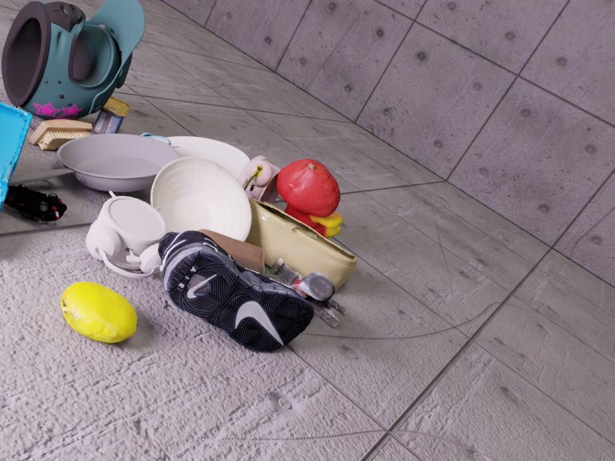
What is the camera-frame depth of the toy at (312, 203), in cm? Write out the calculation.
Opposite edges: (316, 160), (317, 232)
Real size across the line of sight ≈ 14.0 cm
Size in the image = √((317 - 316)² + (232 - 160)²) = 72 px
Focal length ≈ 610 px
Distance = focal length × real size / size in the image = 610 × 14.0 / 72 = 118.6 cm
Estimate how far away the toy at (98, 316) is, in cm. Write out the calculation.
Opposite edges: (60, 297), (135, 330)
Real size across the line of sight ≈ 9.5 cm
Size in the image = √((135 - 60)² + (330 - 297)²) = 82 px
Distance = focal length × real size / size in the image = 610 × 9.5 / 82 = 70.7 cm
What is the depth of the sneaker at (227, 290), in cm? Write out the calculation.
Opposite edges: (159, 241), (303, 331)
Real size across the line of sight ≈ 23.1 cm
Size in the image = √((303 - 159)² + (331 - 241)²) = 170 px
Distance = focal length × real size / size in the image = 610 × 23.1 / 170 = 82.9 cm
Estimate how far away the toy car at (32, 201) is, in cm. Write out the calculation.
Opposite edges: (5, 196), (64, 212)
Real size across the line of sight ≈ 8.4 cm
Size in the image = √((64 - 5)² + (212 - 196)²) = 61 px
Distance = focal length × real size / size in the image = 610 × 8.4 / 61 = 84.0 cm
